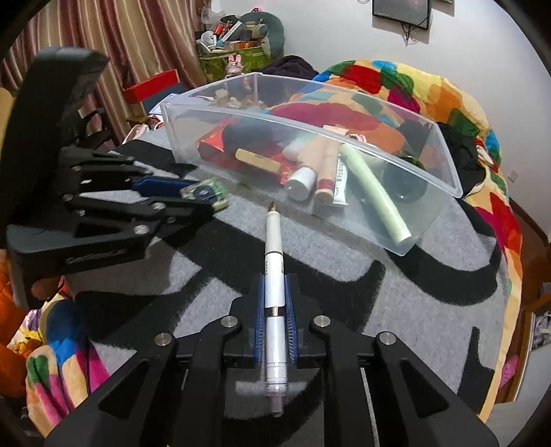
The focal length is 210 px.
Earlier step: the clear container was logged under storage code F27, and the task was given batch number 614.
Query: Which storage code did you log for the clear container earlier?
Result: The clear container was logged under storage code F27.
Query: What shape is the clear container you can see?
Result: Rectangular, like an open box
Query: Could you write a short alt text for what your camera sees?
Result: A robot gripper reaches toward a slim white stick on a bed, beside a clear plastic bin of assorted items.
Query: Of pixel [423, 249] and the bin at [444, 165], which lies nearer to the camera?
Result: bin at [444, 165]
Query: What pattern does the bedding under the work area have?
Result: It has bold black markings on a grey background.
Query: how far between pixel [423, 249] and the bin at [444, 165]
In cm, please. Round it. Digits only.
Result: 7
